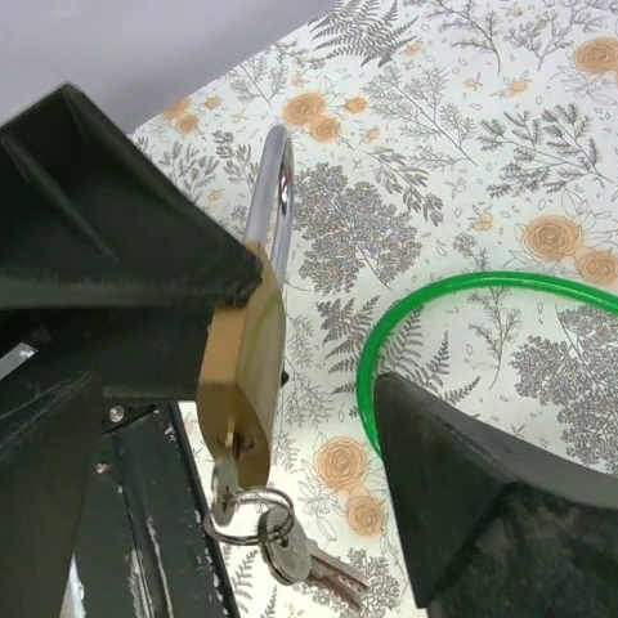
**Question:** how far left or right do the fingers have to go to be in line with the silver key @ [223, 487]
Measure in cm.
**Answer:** left: 0.4 centimeters

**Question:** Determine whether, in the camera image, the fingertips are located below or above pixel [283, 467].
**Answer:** above

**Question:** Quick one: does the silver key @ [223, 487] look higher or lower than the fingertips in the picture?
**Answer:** lower

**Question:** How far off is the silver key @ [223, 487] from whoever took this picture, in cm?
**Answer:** 14.7 centimeters

